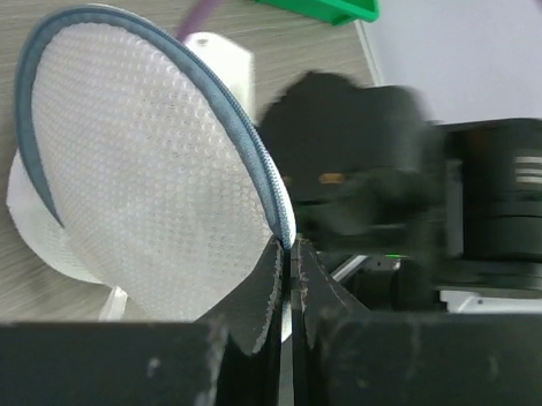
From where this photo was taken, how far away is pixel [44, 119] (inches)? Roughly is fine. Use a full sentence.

Pixel [44, 119] appears at a camera distance of 8 in.

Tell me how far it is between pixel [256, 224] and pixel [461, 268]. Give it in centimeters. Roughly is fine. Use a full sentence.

Pixel [256, 224] and pixel [461, 268] sit about 11 cm from each other.

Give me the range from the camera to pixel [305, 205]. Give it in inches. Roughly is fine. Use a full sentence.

The distance from the camera to pixel [305, 205] is 7 in.

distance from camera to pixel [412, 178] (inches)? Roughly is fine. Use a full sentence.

The distance from the camera to pixel [412, 178] is 7 in.

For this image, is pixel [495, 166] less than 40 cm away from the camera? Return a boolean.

true

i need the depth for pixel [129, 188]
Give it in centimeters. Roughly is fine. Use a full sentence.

Pixel [129, 188] appears at a camera distance of 18 cm.

